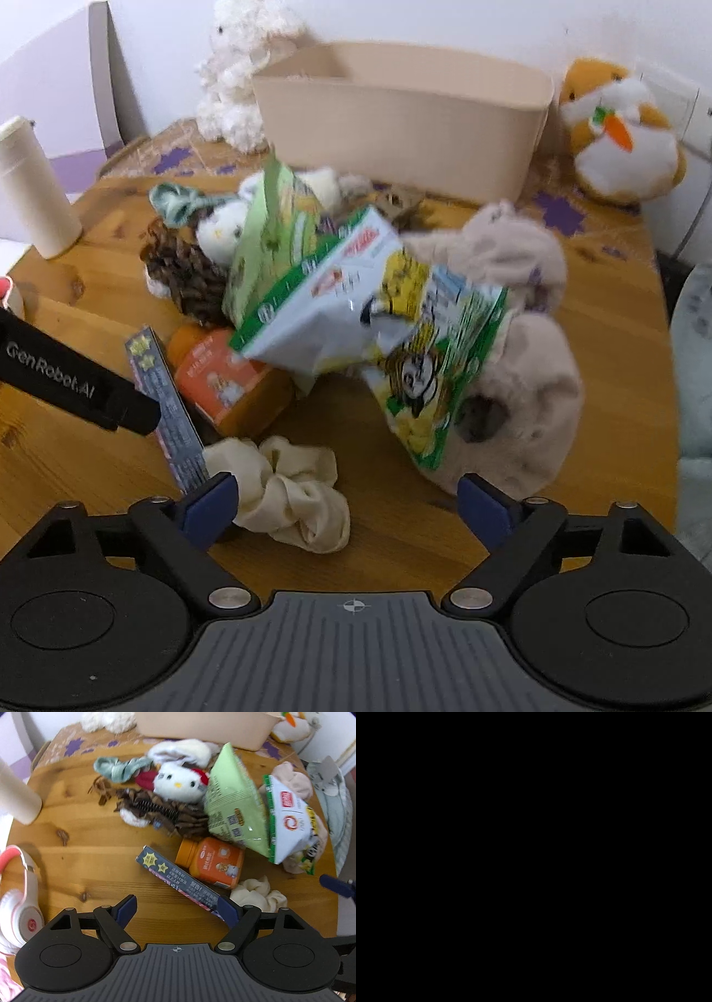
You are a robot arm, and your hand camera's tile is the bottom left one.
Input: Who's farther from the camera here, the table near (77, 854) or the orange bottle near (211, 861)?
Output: table
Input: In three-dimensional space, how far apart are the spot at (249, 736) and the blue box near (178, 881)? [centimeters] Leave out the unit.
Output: 34.5
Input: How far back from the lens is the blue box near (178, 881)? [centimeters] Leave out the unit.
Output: 20.4
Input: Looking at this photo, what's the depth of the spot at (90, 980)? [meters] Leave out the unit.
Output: 0.039
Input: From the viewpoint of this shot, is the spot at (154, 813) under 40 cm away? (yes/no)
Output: Yes
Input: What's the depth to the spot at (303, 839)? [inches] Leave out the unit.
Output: 5.4
